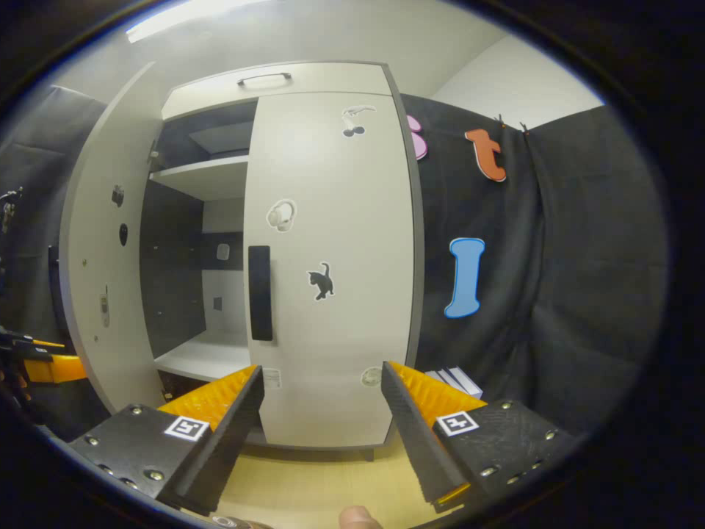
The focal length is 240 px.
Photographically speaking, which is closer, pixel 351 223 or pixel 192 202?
pixel 351 223

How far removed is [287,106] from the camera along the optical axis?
31.9 cm

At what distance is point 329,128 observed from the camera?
0.33 metres

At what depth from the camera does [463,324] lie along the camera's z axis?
768 mm

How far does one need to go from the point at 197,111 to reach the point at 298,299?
47.4 cm

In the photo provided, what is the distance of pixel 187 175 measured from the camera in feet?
1.15

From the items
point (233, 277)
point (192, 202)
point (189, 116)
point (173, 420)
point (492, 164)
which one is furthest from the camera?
point (492, 164)

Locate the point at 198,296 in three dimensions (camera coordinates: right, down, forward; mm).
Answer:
(-420, 100, 544)

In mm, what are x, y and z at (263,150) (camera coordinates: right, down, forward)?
(-135, -210, 318)

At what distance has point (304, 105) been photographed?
322mm

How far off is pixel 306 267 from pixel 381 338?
16.3cm

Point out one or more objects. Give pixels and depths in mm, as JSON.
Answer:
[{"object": "white inner shelf", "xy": [204, 353], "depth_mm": 420}]

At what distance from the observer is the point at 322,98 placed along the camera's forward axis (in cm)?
32.5

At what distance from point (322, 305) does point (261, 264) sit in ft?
0.35

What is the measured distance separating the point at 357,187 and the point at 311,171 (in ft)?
0.24

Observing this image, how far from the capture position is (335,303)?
32.9cm

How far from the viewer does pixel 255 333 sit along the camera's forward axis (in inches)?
11.37

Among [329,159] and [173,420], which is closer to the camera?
[173,420]
